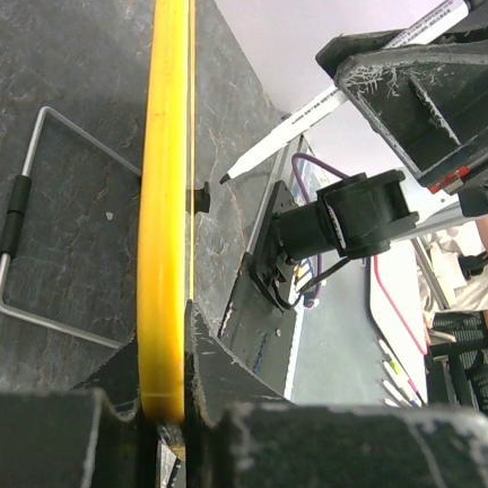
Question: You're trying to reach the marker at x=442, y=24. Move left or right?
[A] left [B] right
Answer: B

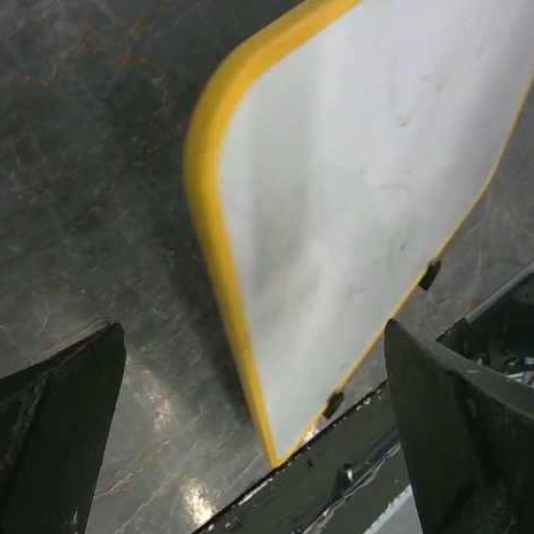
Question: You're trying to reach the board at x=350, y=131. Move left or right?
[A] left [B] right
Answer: B

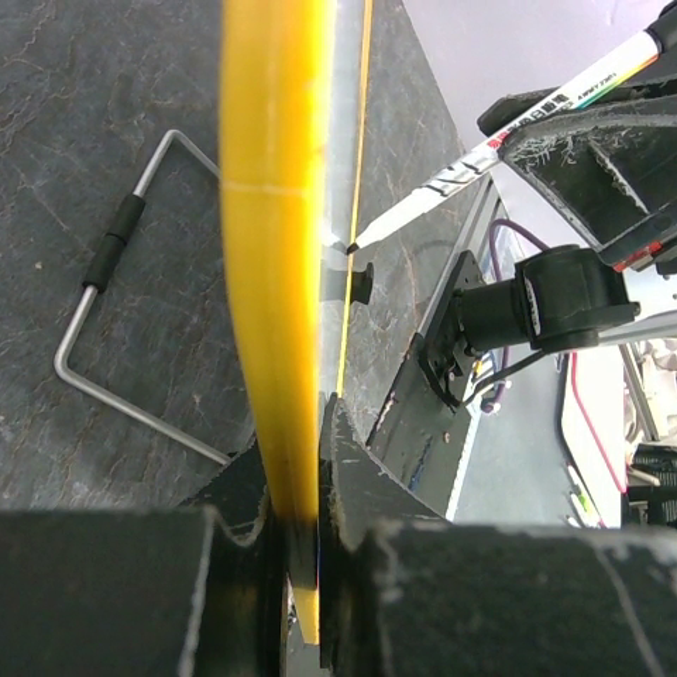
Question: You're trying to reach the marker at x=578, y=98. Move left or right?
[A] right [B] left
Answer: A

